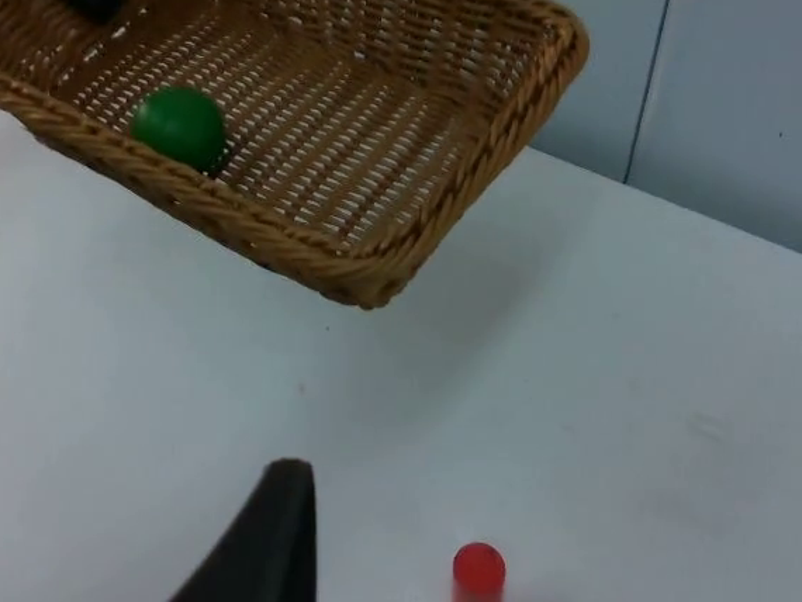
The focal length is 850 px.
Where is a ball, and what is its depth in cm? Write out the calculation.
Pixel: (180, 128)
Edges: (140, 104), (226, 144)
Size in pixels = sqrt((226 - 140)**2 + (144 - 104)**2) = 95 px
True size ~ 4.7 cm
Depth = focal length * true size / size in pixels = 850 * 4.7 / 95 = 42.1 cm
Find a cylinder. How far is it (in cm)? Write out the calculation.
Pixel: (479, 570)
Edges: (453, 572), (505, 572)
Size in pixels = 505 - 453 = 52 px
True size ~ 2.8 cm
Depth = focal length * true size / size in pixels = 850 * 2.8 / 52 = 45.8 cm
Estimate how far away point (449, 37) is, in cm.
45.1
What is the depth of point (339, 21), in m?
0.49
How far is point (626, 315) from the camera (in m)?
0.66
